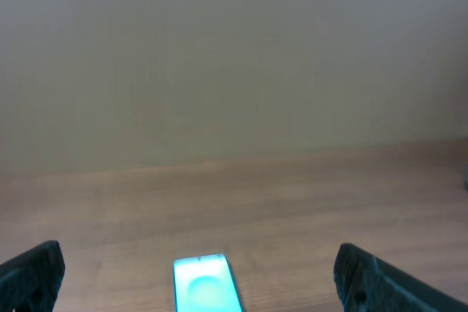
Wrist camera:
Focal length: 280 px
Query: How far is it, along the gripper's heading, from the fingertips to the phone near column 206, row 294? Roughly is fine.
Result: 6 inches
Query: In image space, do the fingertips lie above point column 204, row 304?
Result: yes
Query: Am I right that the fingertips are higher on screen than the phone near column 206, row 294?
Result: yes
